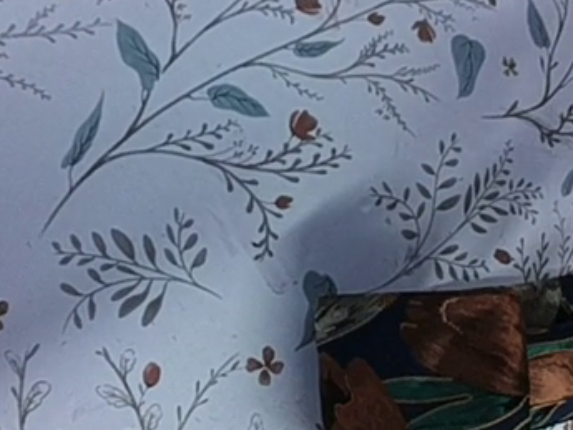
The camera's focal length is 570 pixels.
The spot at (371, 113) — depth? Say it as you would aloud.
Twenty-two centimetres.

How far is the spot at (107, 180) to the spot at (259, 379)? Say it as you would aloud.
Eight centimetres.

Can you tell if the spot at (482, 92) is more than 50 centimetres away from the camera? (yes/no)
No.

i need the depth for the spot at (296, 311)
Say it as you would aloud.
Twenty centimetres.

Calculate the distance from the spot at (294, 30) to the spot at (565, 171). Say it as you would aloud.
Fifteen centimetres.

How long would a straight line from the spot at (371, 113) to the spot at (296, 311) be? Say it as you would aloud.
Eight centimetres.

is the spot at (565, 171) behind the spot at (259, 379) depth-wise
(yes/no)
Yes.

